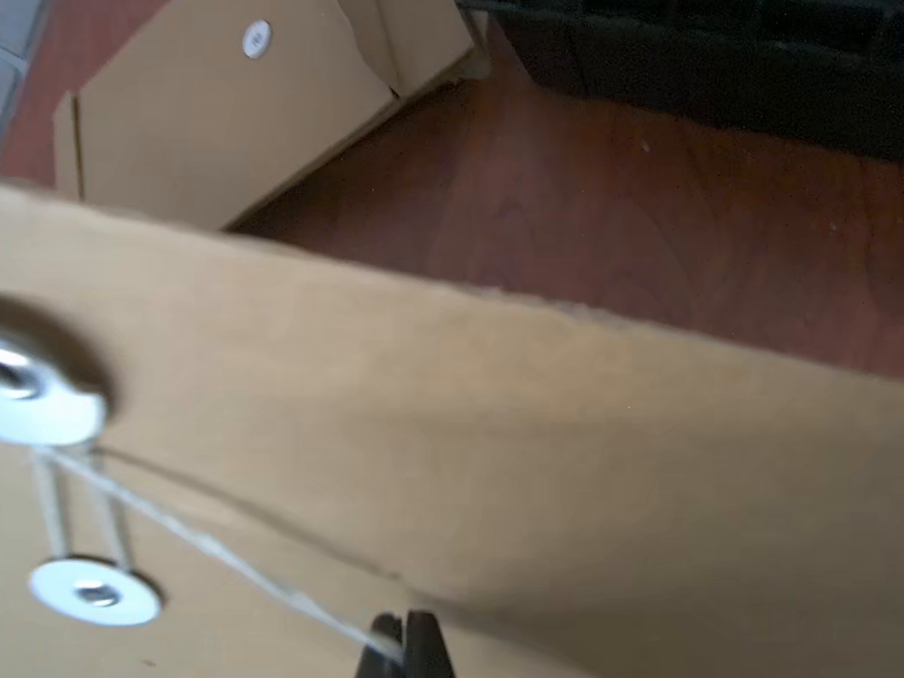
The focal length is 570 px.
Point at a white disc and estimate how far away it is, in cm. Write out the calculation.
Position in the image: (90, 591)
Edge pixels: (32, 573), (159, 611)
Size in pixels = sqrt((159 - 32)**2 + (611 - 573)**2) = 133 px
Actual size ~ 2.4 cm
Distance from the camera = focal length * actual size / size in pixels = 570 * 2.4 / 133 = 10.3 cm
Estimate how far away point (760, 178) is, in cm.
26.4
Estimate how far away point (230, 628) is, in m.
0.116
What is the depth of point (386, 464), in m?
0.079
